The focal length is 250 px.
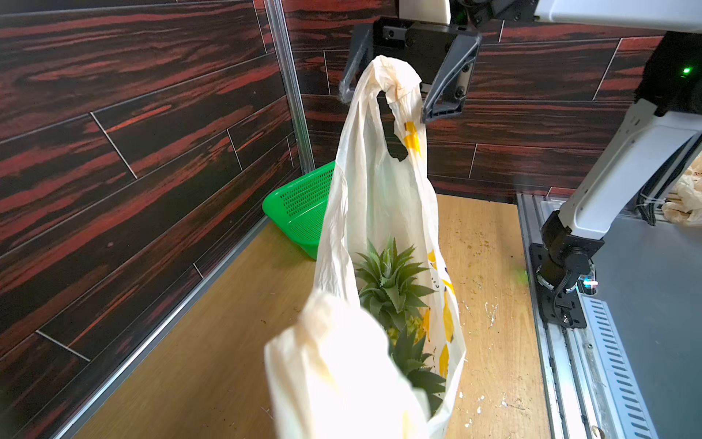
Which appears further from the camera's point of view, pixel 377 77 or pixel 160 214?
pixel 160 214

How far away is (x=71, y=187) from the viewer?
14.39 inches

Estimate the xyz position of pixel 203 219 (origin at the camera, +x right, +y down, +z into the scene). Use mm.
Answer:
(-374, -7, 586)

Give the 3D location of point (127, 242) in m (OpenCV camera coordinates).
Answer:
(-0.425, 0.035, 0.447)

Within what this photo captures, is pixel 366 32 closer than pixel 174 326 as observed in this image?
Yes

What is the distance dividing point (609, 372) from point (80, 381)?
0.890m

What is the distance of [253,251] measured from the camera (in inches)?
25.83

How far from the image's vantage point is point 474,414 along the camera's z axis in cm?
37.5

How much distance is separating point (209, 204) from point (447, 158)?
67.2cm

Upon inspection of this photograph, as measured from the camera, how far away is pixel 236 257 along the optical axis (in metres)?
0.662

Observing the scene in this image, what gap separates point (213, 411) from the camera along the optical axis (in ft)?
1.311

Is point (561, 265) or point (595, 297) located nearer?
point (561, 265)

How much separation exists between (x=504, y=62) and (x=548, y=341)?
0.572m

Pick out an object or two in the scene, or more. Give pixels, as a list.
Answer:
- pineapple (393, 288)

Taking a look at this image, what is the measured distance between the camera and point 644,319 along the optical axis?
1.484 ft

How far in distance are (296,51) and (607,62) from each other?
0.761 meters

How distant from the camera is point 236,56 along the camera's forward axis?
23.38 inches

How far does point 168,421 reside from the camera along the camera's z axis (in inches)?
15.49
